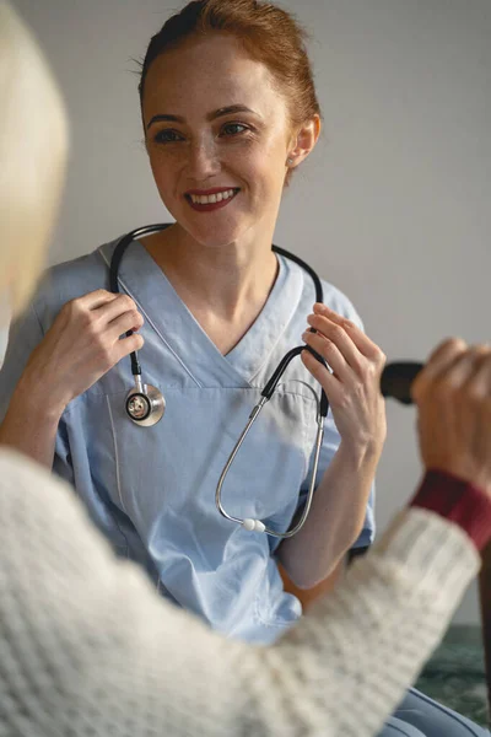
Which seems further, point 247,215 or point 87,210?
point 87,210

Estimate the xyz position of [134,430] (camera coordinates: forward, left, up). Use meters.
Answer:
(1.14, 0.15, -0.08)

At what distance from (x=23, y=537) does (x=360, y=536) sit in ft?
2.79

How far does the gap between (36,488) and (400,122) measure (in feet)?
4.80

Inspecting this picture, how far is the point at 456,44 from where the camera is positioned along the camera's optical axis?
1828 mm

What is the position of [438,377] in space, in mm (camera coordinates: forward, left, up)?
(628, -140, -7)

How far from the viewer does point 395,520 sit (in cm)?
62

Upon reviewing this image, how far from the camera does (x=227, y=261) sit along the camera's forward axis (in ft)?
4.06

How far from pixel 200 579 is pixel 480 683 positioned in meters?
0.87

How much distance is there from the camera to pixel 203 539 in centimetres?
117

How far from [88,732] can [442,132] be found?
1.57 m

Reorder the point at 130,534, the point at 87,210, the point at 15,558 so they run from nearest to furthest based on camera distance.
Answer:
the point at 15,558 < the point at 130,534 < the point at 87,210

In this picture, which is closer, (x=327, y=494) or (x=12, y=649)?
(x=12, y=649)

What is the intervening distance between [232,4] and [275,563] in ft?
2.63

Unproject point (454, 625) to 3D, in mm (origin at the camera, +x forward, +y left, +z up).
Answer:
(2002, -482, -593)

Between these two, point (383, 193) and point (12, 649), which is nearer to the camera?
point (12, 649)

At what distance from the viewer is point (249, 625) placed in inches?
46.2

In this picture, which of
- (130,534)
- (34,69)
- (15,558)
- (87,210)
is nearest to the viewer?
(15,558)

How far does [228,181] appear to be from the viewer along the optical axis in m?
1.16

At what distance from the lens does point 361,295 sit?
6.06ft

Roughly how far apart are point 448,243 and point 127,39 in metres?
0.79

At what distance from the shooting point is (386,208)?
1.84 meters

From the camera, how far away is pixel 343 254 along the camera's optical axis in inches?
71.8
